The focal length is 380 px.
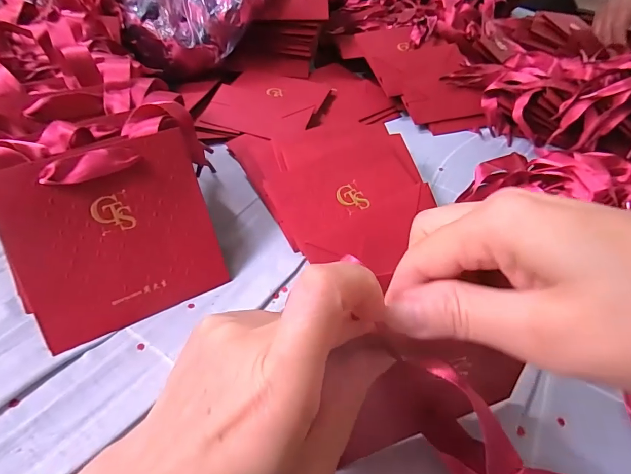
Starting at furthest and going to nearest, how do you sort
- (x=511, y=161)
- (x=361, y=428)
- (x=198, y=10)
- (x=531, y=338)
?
(x=198, y=10)
(x=511, y=161)
(x=361, y=428)
(x=531, y=338)

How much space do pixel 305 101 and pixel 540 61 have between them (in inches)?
12.85

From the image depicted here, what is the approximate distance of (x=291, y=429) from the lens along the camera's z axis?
122 mm

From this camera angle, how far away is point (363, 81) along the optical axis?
1.872 feet

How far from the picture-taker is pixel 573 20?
28.56 inches

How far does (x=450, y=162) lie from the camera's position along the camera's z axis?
1.571ft

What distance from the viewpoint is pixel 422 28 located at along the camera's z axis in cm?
58.1

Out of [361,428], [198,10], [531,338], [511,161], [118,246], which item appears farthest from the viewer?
[198,10]

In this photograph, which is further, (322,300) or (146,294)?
(146,294)

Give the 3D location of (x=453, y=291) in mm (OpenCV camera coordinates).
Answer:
(49, 19, 139)

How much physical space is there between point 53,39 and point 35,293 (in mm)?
255

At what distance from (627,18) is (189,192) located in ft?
2.530

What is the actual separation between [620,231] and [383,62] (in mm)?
507

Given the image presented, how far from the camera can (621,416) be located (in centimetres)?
28.0

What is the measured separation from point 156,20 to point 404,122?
36.9 cm

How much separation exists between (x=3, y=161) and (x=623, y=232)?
34.2 cm

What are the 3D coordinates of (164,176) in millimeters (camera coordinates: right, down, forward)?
(-123, -51, 304)

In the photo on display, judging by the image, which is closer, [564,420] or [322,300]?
[322,300]

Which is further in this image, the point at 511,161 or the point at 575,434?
the point at 511,161

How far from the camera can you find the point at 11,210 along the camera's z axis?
266mm

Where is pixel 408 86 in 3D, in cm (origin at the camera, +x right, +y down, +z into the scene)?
(13.4, -21.9, 53.1)

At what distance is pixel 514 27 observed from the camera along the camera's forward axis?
68.9 centimetres

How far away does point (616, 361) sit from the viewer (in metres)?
0.102
